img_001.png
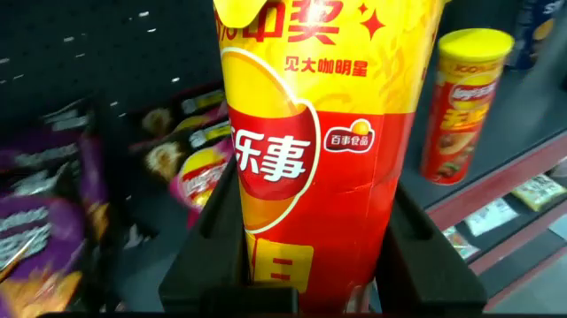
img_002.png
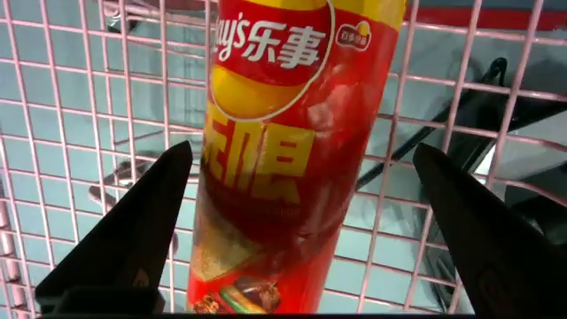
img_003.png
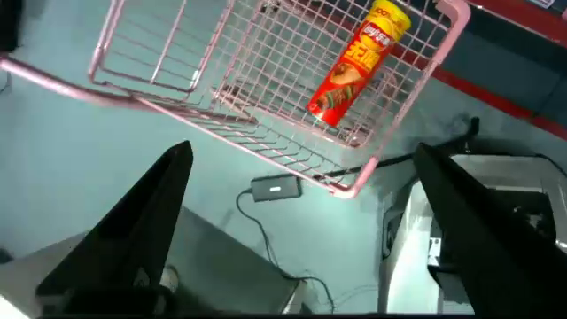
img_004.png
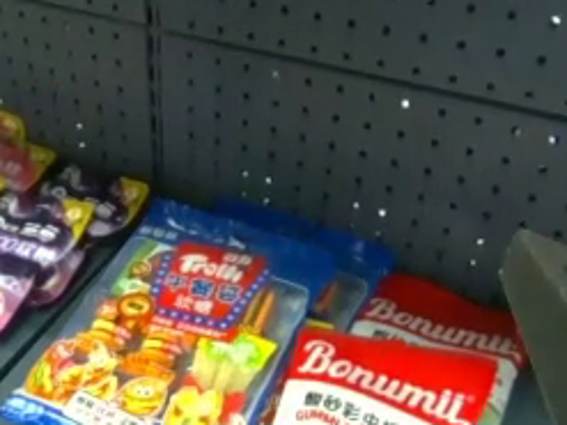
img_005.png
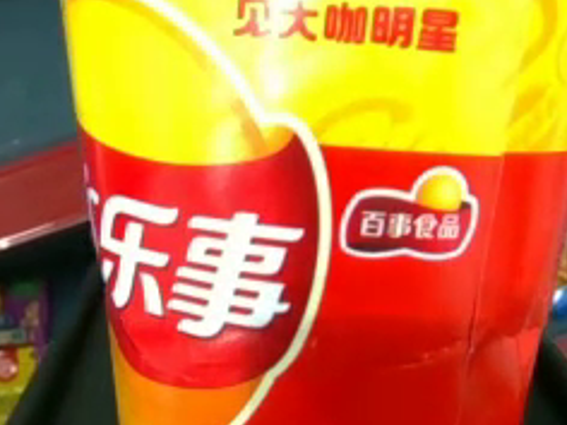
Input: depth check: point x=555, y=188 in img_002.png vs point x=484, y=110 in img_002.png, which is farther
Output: point x=484, y=110 in img_002.png
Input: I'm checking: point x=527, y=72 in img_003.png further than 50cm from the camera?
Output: yep
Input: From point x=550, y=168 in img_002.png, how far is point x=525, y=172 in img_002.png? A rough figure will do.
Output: about 4cm
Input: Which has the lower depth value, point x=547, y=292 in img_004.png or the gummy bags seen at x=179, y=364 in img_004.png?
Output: point x=547, y=292 in img_004.png
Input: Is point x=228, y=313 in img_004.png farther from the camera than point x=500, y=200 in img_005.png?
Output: yep
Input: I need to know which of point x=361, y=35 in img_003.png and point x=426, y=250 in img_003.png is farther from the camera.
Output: point x=426, y=250 in img_003.png
